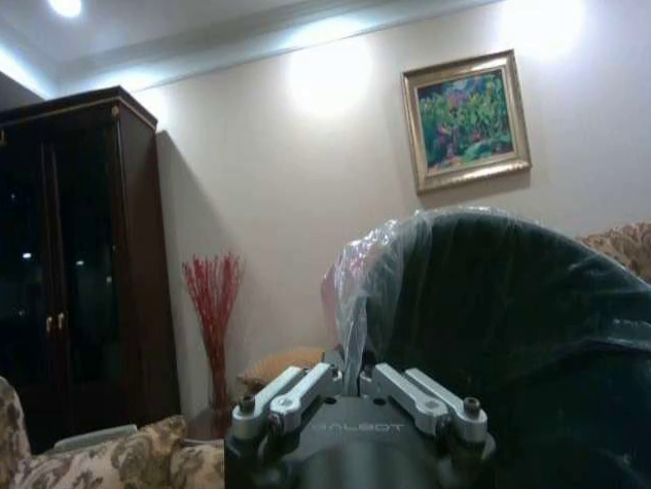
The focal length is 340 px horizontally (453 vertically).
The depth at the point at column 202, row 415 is 1.98 m.
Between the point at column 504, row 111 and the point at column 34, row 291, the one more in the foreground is the point at column 34, row 291.
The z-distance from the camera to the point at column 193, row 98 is 2.42 m.
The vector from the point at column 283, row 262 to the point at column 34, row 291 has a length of 1.45 m.
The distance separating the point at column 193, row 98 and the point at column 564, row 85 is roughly 2.60 m.
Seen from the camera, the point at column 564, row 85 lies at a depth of 2.26 m.
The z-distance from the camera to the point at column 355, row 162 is 2.30 m.
